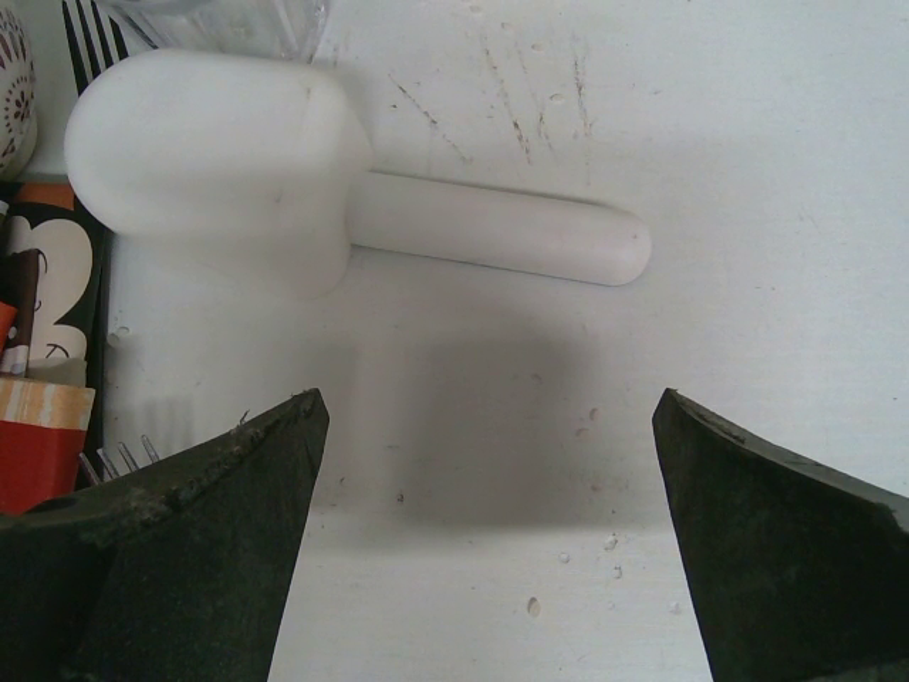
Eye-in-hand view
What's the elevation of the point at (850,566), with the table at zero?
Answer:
Measured up from the table, the point at (850,566) is at 101 millimeters.
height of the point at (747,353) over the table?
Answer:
Relative to the table, the height of the point at (747,353) is 0 millimeters.
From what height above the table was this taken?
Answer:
The lens's height over the table is 179 millimeters.
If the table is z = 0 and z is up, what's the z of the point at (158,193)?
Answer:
The point at (158,193) is 41 millimeters above the table.
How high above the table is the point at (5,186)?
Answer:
Measured up from the table, the point at (5,186) is at 19 millimeters.
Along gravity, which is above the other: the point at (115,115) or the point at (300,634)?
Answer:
Of the point at (115,115) and the point at (300,634), the point at (115,115) is higher.
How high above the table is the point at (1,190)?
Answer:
Relative to the table, the height of the point at (1,190) is 19 millimeters.
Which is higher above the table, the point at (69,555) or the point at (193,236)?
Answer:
Of the point at (69,555) and the point at (193,236), the point at (69,555) is higher.
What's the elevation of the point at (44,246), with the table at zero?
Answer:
The point at (44,246) is 17 millimeters above the table.
